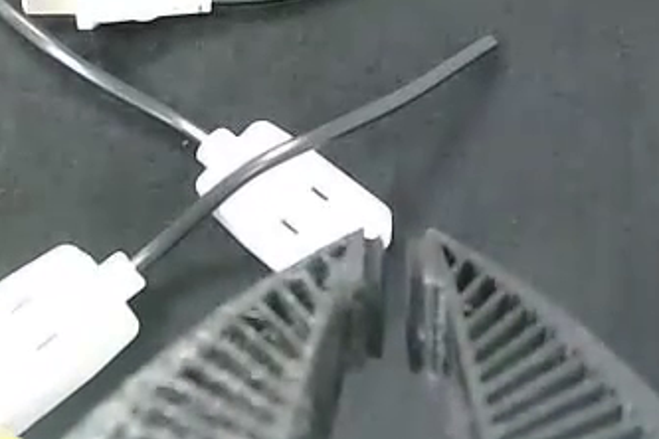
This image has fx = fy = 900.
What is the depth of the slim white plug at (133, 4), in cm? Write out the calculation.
Real span ≈ 5.4 cm
Endpoints: (22, 4), (212, 4)
Apparent span = 212 - 22 = 190 px
Distance from the camera = focal length × real span / apparent span = 900 × 5.4 / 190 = 25.6 cm
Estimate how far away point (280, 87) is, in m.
0.27
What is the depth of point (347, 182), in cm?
23.8
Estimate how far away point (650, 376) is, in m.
0.24
